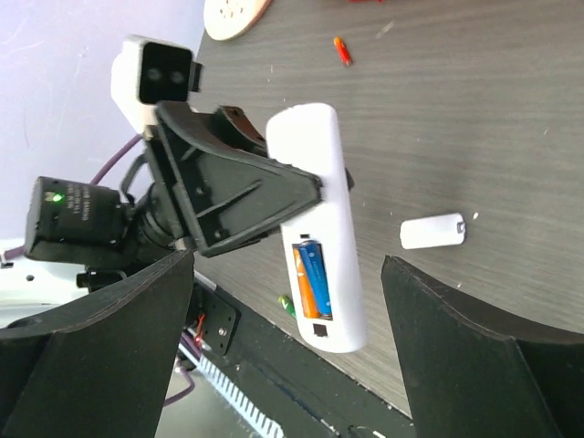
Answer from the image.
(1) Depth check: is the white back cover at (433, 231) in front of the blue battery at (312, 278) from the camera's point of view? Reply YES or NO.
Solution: NO
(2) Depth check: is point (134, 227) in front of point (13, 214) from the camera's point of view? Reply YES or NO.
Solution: YES
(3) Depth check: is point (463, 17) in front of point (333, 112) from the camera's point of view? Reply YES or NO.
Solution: NO
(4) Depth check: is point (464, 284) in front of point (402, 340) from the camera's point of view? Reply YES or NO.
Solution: NO
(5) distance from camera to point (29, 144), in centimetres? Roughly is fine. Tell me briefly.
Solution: Looks like 60 cm.
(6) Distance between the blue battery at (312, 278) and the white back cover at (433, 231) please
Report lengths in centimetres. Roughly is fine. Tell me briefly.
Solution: Estimated: 18 cm.
